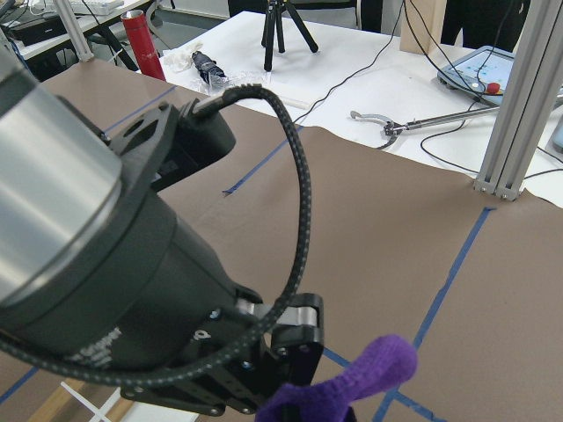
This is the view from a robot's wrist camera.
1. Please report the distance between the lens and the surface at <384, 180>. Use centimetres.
around 73.0 cm
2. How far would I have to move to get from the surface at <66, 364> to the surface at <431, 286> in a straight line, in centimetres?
around 50.9 cm
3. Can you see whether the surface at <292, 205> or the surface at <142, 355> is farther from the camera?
the surface at <292, 205>
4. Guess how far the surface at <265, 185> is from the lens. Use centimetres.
around 76.0 cm
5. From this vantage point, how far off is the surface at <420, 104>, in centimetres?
around 106.7 cm
